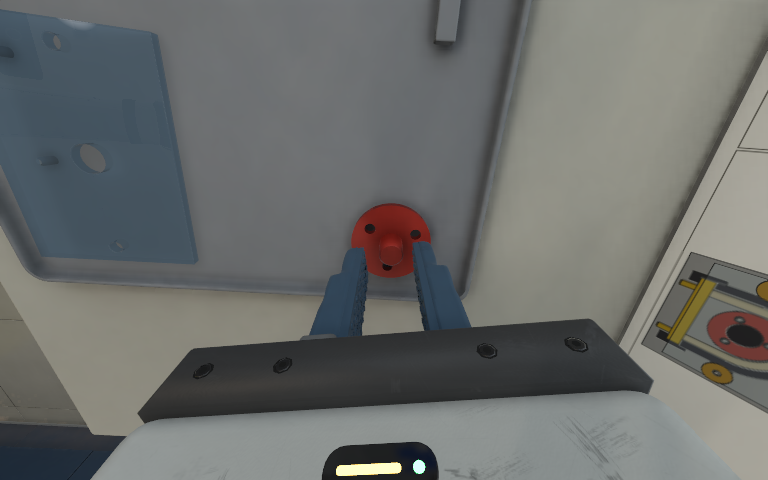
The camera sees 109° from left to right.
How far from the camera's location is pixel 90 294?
213 mm

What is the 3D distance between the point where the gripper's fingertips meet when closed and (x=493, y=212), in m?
0.08

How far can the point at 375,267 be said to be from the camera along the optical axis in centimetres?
19.0

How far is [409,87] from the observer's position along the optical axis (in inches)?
5.88

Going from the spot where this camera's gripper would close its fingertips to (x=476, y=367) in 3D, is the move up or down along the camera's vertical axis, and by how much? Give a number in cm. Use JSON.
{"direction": "down", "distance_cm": 1.7}

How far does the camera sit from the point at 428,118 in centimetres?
15.6

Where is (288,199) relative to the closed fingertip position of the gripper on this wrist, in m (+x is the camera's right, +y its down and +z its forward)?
(-0.064, -0.037, 0.013)

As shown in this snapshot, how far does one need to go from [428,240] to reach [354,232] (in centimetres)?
4.9

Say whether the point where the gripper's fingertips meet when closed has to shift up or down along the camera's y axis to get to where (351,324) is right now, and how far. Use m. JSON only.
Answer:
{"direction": "down", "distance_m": 0.020}

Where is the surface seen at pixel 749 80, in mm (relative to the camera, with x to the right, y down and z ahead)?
(196, -85, 148)

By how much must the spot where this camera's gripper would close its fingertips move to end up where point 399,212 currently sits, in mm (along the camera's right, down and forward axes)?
(6, -29, 10)

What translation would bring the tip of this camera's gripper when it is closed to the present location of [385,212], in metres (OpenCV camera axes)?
(-0.002, -0.029, 0.010)

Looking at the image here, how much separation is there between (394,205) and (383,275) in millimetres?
51

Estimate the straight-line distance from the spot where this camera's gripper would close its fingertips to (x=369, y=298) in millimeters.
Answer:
47

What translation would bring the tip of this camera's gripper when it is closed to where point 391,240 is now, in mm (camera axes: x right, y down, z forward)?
(1, -11, 5)

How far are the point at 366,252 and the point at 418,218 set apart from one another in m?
0.04

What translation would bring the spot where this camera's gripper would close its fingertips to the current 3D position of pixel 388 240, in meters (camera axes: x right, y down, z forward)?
(-0.001, -0.011, 0.006)

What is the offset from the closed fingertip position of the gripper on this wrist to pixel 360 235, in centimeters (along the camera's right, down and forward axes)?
(-1.9, -1.4, 1.7)

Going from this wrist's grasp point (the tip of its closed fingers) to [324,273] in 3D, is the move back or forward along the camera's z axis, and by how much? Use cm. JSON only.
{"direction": "forward", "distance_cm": 3.5}

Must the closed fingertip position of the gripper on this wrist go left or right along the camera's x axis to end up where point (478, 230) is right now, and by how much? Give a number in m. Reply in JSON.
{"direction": "right", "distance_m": 0.056}
